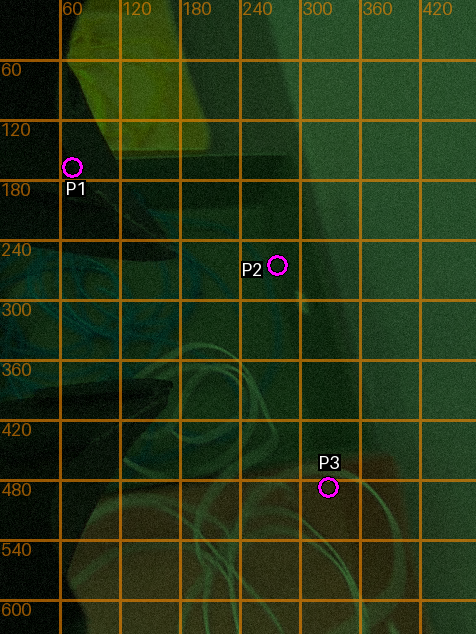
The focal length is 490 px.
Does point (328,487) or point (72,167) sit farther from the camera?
point (328,487)
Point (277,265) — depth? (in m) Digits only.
0.331
